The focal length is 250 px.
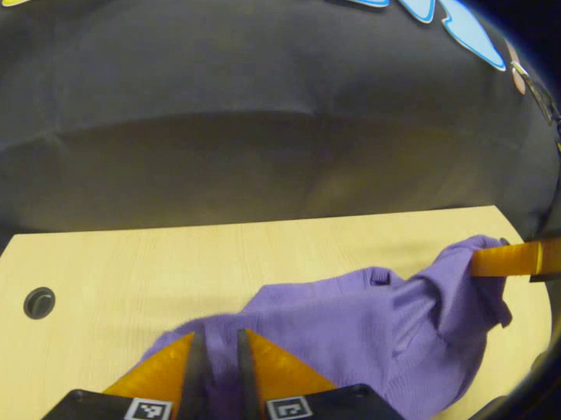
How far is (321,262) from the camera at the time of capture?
335 mm

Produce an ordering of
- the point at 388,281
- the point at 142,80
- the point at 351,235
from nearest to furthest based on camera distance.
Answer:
the point at 142,80, the point at 388,281, the point at 351,235

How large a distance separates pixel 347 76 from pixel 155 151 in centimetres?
25.5

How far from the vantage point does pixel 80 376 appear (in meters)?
0.14

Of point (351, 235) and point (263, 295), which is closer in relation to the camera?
point (263, 295)

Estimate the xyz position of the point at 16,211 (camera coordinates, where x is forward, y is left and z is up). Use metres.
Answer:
(0.261, 0.477, 0.009)

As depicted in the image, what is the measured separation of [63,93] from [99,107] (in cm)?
6.3

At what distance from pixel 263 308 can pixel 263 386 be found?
17.3 cm

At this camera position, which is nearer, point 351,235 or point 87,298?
point 87,298

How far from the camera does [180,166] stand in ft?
0.96

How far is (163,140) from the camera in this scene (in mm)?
266

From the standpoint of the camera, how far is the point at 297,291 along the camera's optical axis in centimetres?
27.6

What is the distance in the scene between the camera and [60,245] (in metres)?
0.28

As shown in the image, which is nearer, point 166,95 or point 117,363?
point 117,363

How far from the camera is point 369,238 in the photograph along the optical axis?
38.2cm

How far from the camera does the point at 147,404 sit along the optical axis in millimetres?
50

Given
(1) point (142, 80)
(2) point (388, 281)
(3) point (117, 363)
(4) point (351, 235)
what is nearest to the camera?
(3) point (117, 363)

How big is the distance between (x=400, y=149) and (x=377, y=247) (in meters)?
0.17

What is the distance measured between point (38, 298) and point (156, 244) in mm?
207

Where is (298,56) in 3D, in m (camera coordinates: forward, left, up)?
(0.224, -0.033, 0.188)

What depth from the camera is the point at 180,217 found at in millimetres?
346

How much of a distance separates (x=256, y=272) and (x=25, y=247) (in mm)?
406

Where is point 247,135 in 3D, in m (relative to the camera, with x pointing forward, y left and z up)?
(0.284, 0.036, 0.102)
